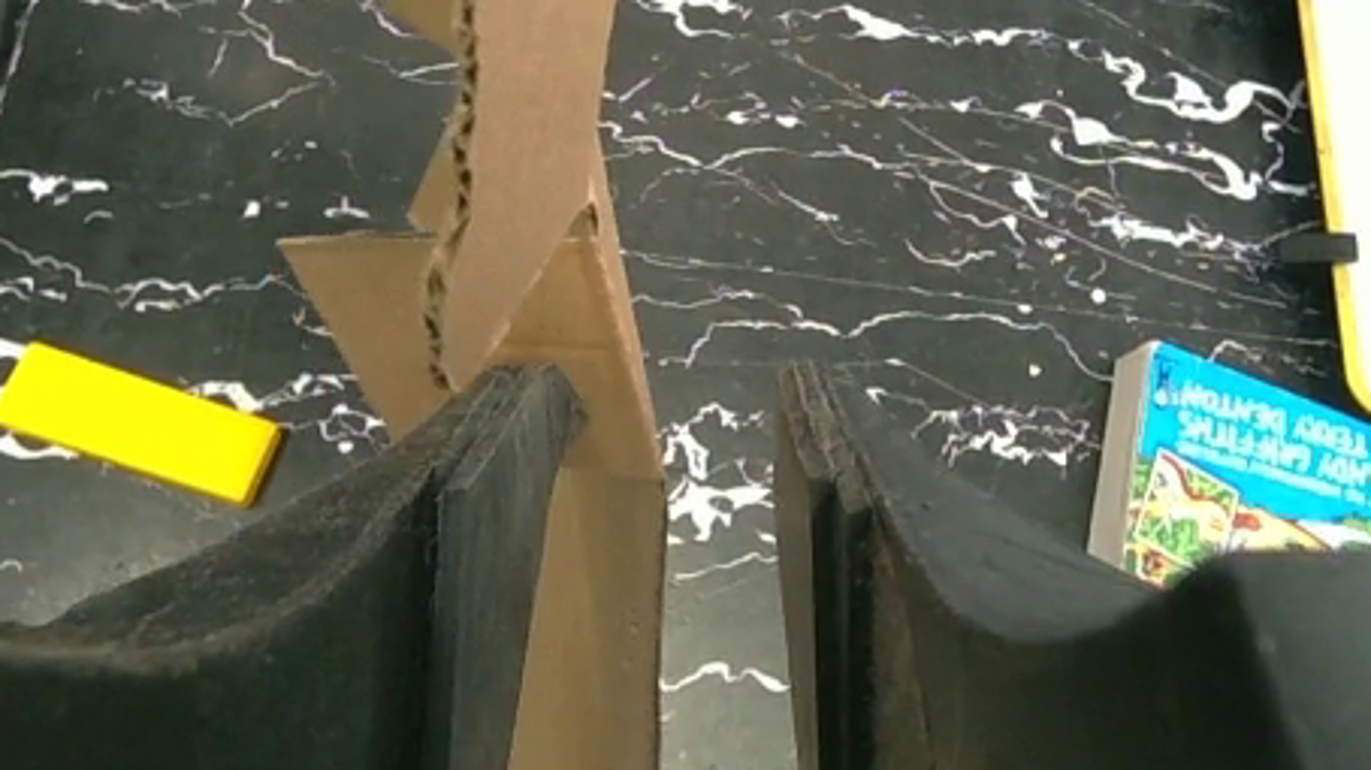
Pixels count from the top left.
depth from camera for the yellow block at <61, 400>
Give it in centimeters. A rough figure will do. 39
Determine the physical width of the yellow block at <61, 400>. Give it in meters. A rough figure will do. 0.03
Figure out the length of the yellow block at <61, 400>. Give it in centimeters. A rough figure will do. 9
